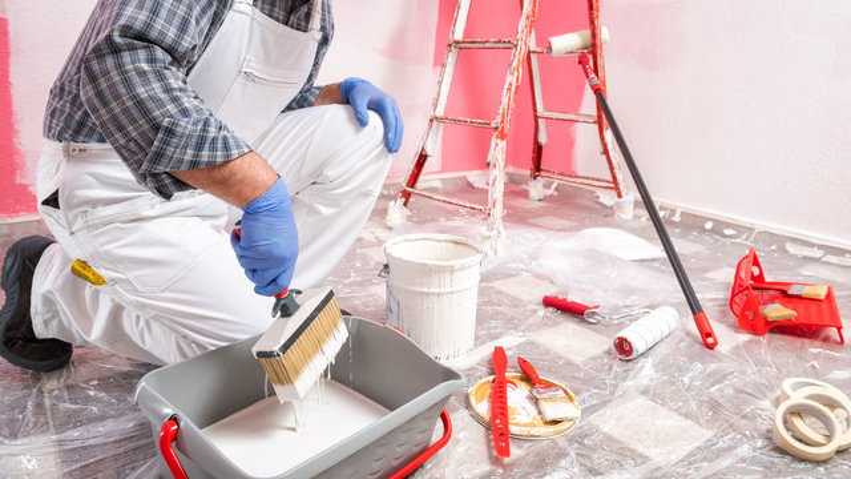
deeper of the red plastic scraper @ (499, 403) and the shirt sleeve cuff @ (188, 152): red plastic scraper
deeper of the blue latex glove @ (267, 241) and the white plastic bucket @ (434, 292): white plastic bucket
deeper of pixel (355, 213) and pixel (674, 410): pixel (355, 213)
deeper of pixel (67, 132) and pixel (310, 244): pixel (310, 244)
